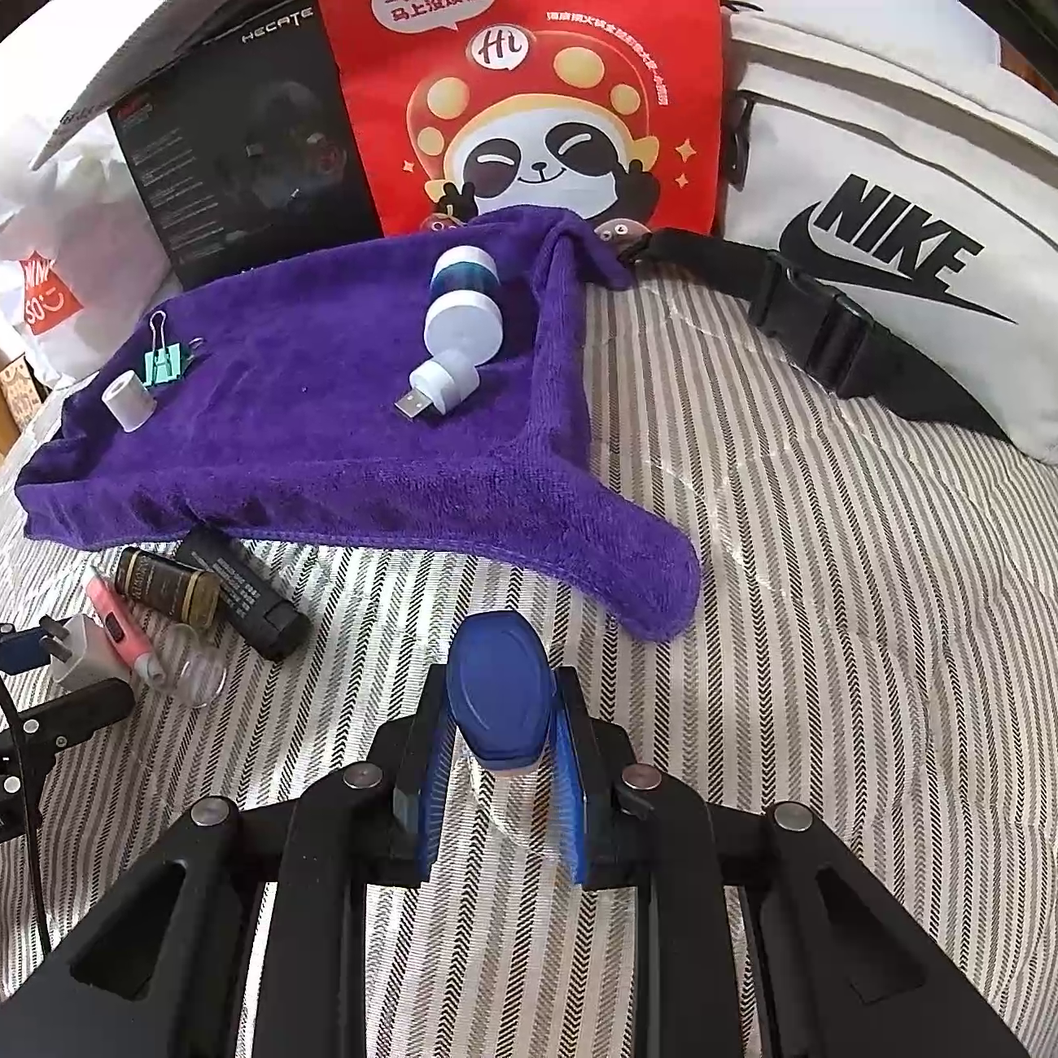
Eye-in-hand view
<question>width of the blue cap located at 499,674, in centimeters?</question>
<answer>2.2 cm</answer>
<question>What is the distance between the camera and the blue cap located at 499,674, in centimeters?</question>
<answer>10.3 cm</answer>
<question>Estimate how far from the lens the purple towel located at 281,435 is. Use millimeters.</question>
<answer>220 mm</answer>
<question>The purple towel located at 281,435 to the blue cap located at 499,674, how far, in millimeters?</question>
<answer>178 mm</answer>
